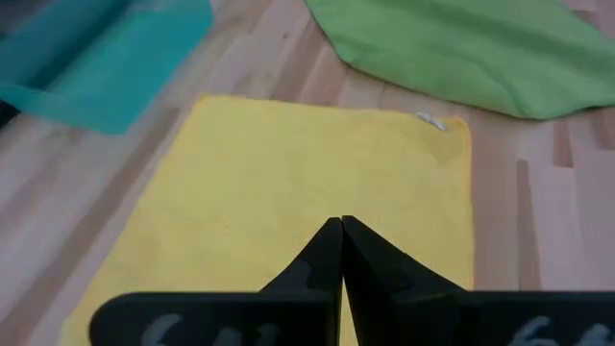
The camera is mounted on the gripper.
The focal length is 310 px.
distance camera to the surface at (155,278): 0.27 m
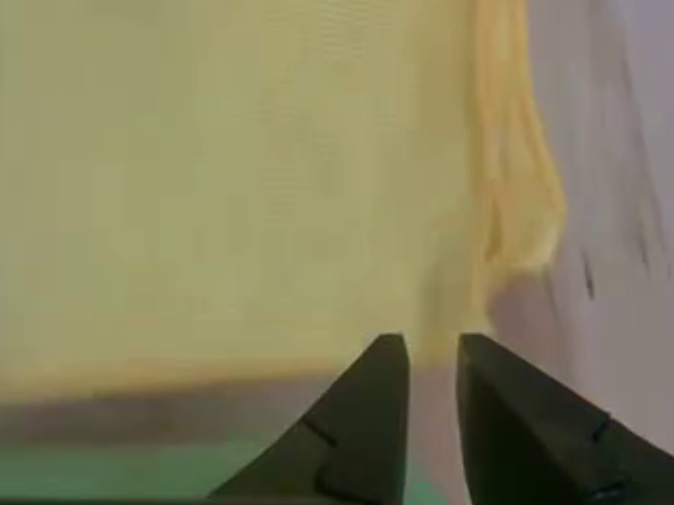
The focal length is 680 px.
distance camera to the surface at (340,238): 0.19 m
